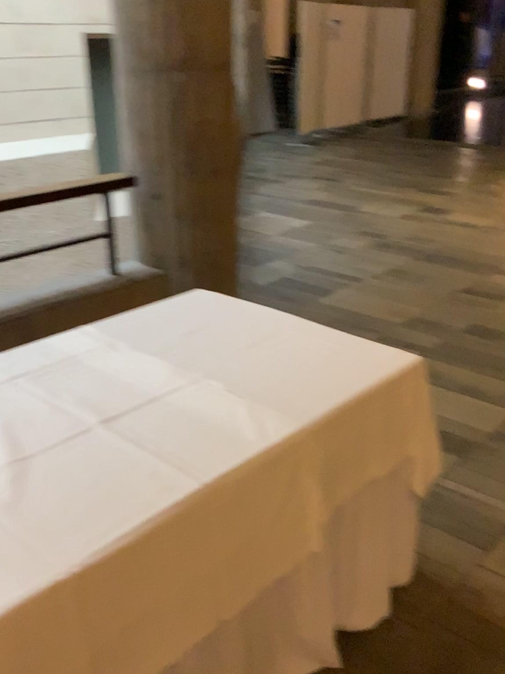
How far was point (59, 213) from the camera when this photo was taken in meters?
3.17

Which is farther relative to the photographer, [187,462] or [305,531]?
[305,531]

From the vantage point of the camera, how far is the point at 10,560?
1104 millimetres

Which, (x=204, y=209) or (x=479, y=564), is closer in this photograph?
(x=479, y=564)

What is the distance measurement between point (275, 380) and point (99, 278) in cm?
182

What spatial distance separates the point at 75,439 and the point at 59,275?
1.85m

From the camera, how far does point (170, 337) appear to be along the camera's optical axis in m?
1.94

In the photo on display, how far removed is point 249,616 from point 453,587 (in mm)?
768

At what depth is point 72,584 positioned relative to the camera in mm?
1114

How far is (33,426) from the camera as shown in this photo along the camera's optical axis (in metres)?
1.49

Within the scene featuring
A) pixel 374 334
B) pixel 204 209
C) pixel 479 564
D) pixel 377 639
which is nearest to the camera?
pixel 377 639

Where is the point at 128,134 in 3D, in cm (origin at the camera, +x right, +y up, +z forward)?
(-55, 90, 311)

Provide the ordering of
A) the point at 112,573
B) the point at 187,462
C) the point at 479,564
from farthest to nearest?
the point at 479,564, the point at 187,462, the point at 112,573

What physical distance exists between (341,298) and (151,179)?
5.30 ft

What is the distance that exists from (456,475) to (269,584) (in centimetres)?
121

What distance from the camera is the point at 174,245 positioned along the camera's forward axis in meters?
3.34

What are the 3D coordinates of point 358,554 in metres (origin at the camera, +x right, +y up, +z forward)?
(0.30, -0.61, 1.94)

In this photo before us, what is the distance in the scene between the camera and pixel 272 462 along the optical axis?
150 centimetres

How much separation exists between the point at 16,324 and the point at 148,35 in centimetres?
133

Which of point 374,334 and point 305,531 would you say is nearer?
point 305,531

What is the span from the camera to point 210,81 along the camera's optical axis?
319cm

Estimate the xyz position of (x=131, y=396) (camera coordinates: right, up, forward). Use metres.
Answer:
(-0.28, -0.14, 1.62)

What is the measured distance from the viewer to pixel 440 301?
4.28 m
